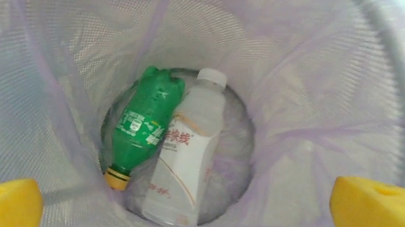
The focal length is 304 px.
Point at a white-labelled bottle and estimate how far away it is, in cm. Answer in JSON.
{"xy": [183, 156], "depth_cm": 37.9}
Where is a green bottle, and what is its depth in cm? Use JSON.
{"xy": [144, 121], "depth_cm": 39.9}
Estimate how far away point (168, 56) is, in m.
0.406
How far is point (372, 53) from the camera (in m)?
0.181
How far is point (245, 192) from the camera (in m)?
0.393
